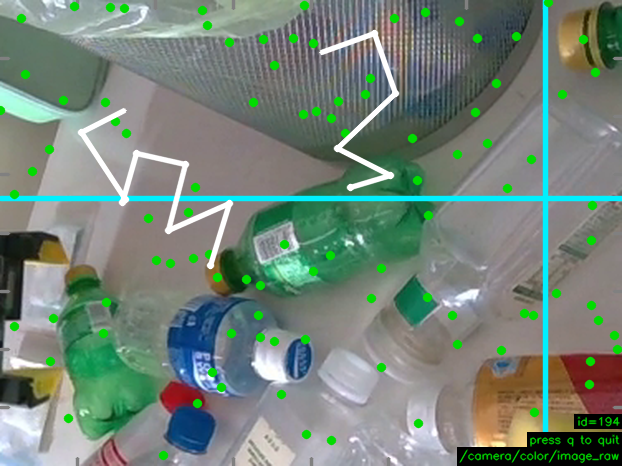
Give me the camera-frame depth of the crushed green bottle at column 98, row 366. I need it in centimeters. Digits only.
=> 49.1
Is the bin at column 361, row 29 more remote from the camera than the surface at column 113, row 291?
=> no
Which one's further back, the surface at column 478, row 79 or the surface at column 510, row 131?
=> surface at column 478, row 79
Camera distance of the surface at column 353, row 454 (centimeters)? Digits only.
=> 33.8
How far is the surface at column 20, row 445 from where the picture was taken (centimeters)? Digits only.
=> 60.1
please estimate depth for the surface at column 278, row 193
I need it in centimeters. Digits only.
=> 48.9
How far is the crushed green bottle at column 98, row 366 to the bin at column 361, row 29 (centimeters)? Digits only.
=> 32.9
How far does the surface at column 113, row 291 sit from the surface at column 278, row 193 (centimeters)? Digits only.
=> 20.4
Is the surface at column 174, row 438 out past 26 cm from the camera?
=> yes
